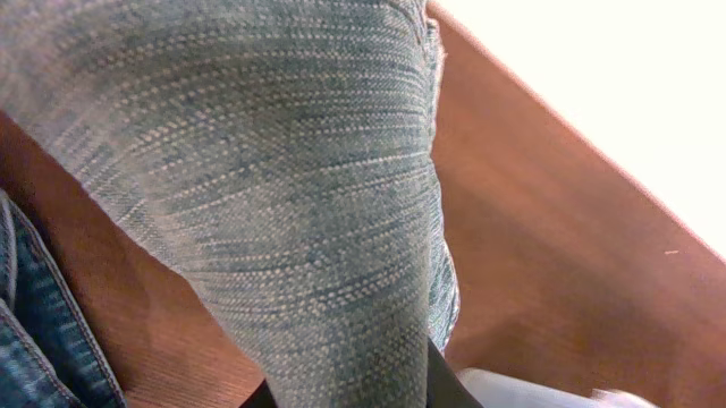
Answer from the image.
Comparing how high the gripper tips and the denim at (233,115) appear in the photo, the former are lower.
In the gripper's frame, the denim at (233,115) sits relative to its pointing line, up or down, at 58 mm up.
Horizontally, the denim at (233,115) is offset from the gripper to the left.
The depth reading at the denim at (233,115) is 64 mm.
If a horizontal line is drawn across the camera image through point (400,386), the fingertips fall above it.
